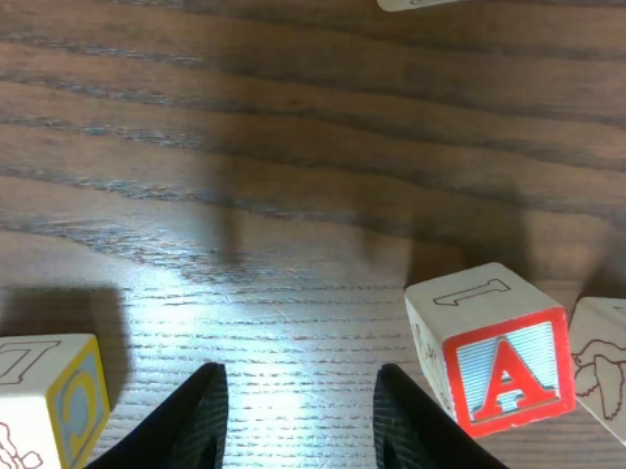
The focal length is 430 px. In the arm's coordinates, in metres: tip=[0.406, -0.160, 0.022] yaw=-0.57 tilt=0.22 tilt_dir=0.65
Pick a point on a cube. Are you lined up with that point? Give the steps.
Cube: at (11, 412)
Where the gripper would land: (285, 324)
Error right in the picture ~ -0.063 m
Error up in the picture ~ -0.006 m
Picture right, in the arm's axes = (cos(yaw), sin(yaw)) = (cos(-0.57), sin(-0.57)) = (0.842, -0.540)
Picture up, in the arm's axes = (-sin(yaw), cos(yaw)) = (0.540, 0.842)
Move = error right * picture right + error up * picture up = -0.063 * (0.842, -0.540) + (-0.006) * (0.540, 0.842) = (-0.056, 0.029) m
Goal = tip + move = (0.406, -0.160) + (-0.056, 0.029) = (0.350, -0.131) m
Length of the move = sqrt((-0.056)**2 + 0.029**2) = 0.063 m
Lined up (within 0.02 m)? 0.063 >= 0.02, so no
